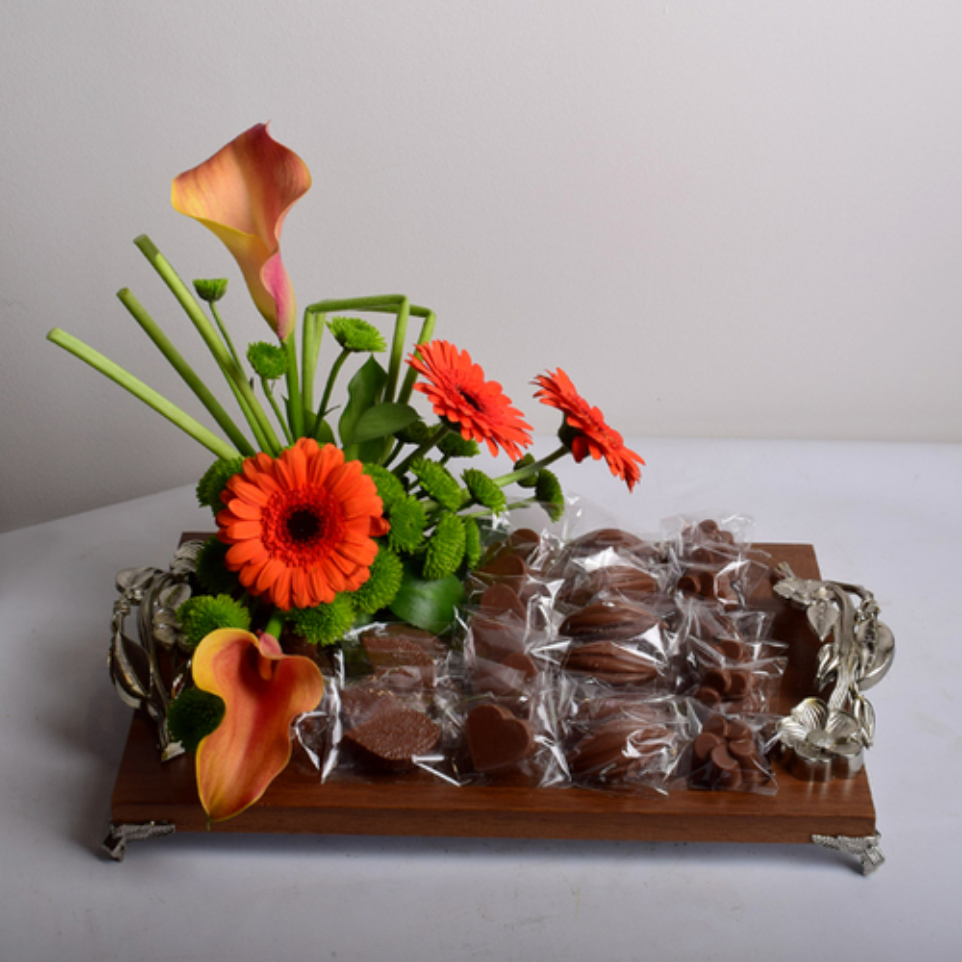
Operator: How broad is the flower arrangement? Measure in inches.
Robot: ~13 in.
Operator: How broad is the chocolate piece in clear wrapper located at (387, 730)? Measure in inches.
Robot: ~2 in.
Operator: How broad is the clear plastic wrapper located at (626, 745)? Measure in inches.
Robot: ~3 in.
Operator: What does the wooden tray measure lengthwise? Measure in inches.
Robot: ~16 in.
Operator: Estimate the distance from the camera to the chocolate candy located at (610, 583). Measure in inches.
Robot: ~37 in.
